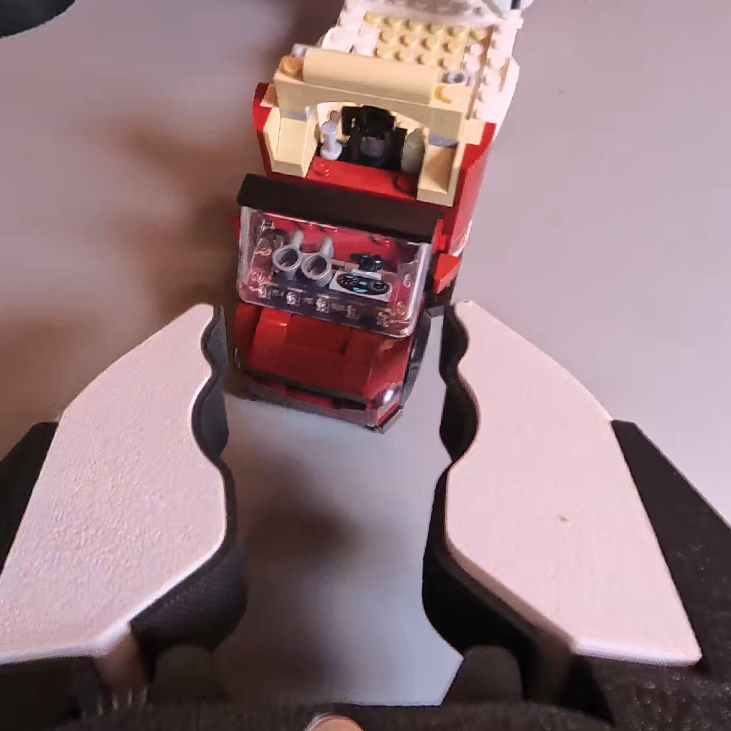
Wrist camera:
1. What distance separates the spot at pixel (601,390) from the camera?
0.185 m
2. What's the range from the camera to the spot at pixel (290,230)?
0.145 m
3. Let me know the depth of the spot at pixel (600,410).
0.096 m
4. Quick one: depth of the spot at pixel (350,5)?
0.195 m
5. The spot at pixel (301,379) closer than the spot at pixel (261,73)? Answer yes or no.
yes
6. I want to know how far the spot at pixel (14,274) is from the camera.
0.200 m
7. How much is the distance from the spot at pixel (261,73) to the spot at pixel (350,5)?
0.052 m
